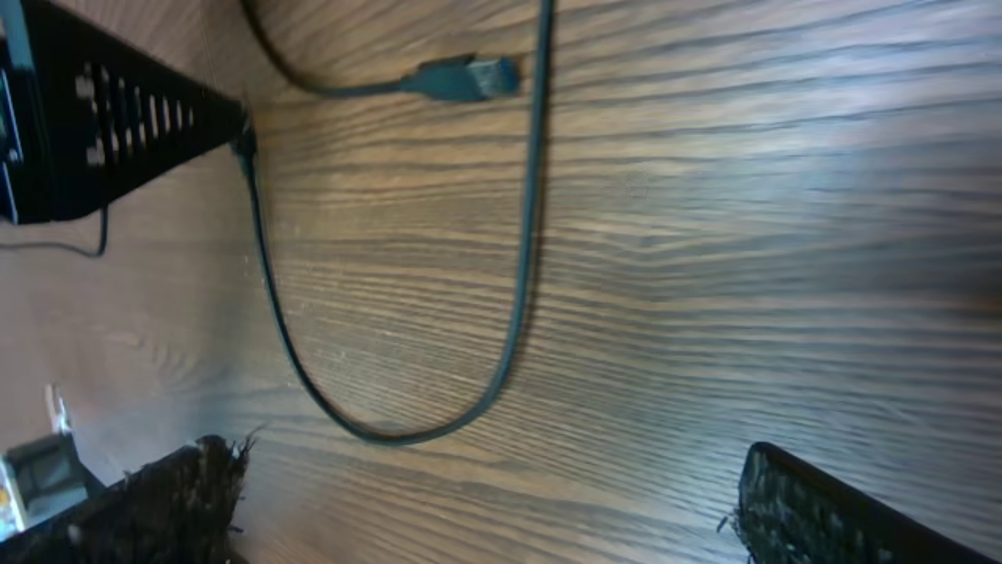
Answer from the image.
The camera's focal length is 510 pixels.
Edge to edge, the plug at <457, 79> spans 1.5 cm.
